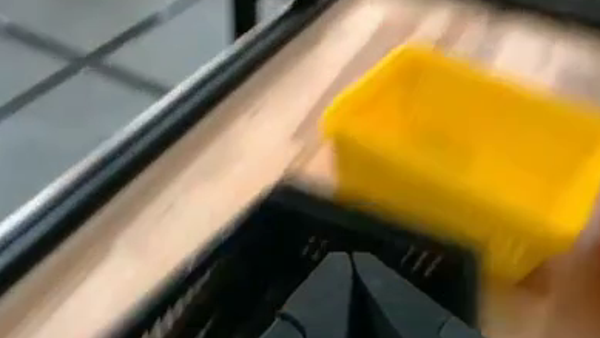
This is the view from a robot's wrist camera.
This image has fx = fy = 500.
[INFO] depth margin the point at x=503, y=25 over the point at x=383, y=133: 18 cm
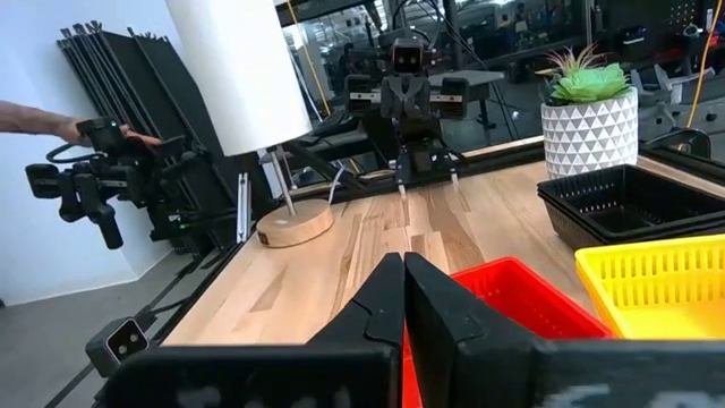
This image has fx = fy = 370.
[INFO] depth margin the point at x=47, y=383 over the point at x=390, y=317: 184 cm
